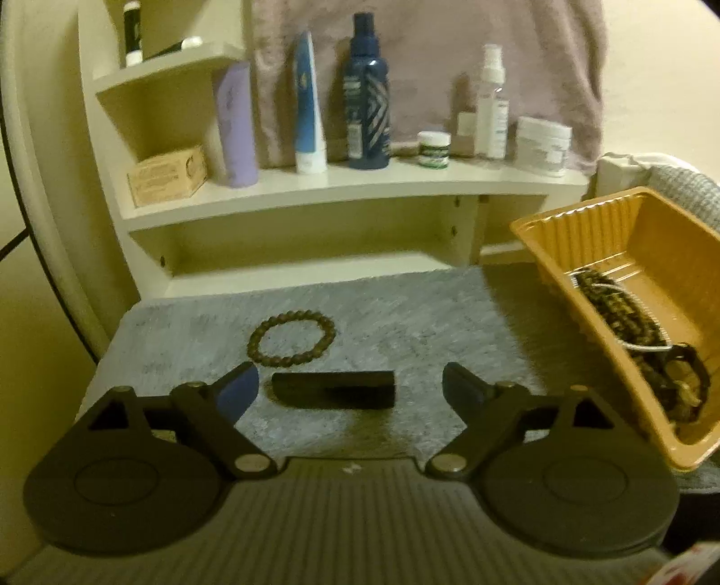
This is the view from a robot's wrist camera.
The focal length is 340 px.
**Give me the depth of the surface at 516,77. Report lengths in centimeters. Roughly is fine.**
28

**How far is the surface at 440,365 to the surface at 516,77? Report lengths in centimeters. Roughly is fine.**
31

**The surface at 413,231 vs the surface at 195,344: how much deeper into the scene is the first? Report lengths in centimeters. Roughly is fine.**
14

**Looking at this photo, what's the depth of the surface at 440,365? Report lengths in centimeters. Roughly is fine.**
23

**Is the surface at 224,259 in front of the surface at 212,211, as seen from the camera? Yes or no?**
no

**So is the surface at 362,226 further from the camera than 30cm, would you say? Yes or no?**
yes

